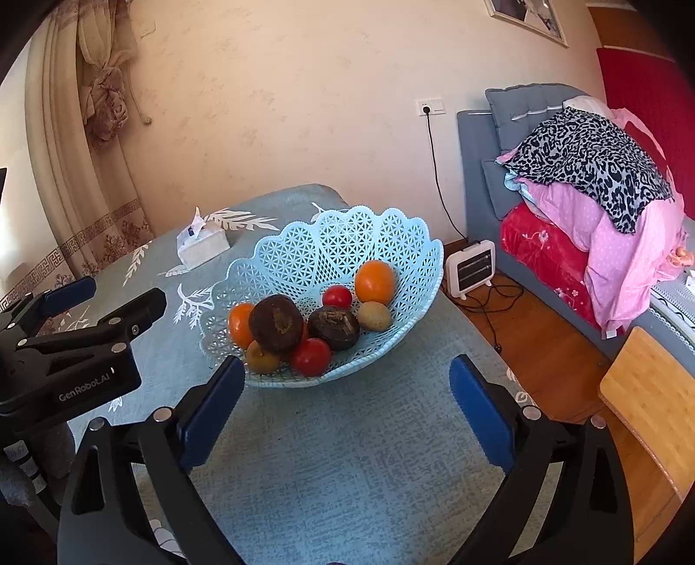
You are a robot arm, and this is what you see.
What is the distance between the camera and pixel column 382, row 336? 21 centimeters
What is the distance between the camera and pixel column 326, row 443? 15 centimeters
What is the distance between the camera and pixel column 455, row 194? 142 centimeters
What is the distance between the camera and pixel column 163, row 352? 26 centimeters
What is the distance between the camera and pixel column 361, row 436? 15 centimeters
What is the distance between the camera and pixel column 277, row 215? 54 centimeters
